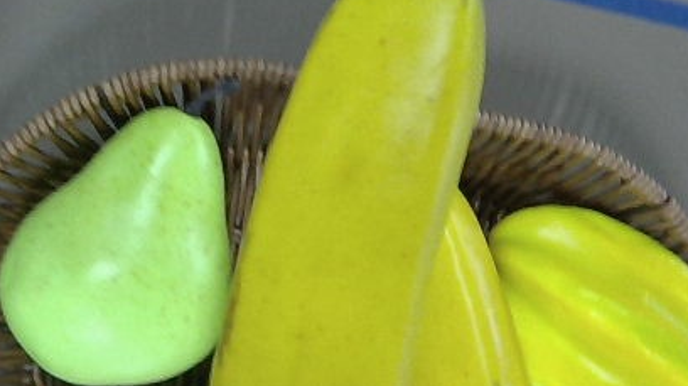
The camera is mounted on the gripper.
**Question:** Determine the physical width of the pear at x=115, y=263.
(A) 0.074 m (B) 0.133 m
**Answer:** (A) 0.074 m

**Question:** What's the z-distance of the pear at x=115, y=263 from the camera?
(A) 0.241 m (B) 0.436 m
**Answer:** (A) 0.241 m

